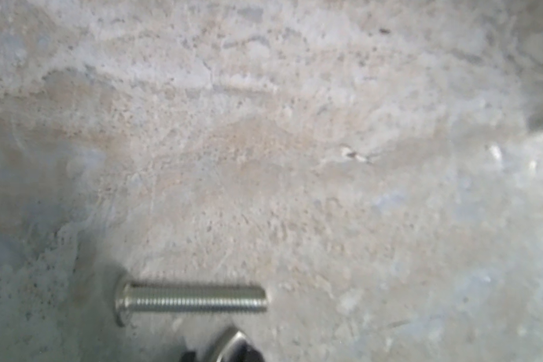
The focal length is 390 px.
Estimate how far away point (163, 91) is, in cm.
9.9
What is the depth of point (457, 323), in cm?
8.7
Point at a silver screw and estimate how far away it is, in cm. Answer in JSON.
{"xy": [137, 297], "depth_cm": 9.9}
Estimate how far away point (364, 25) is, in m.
0.09
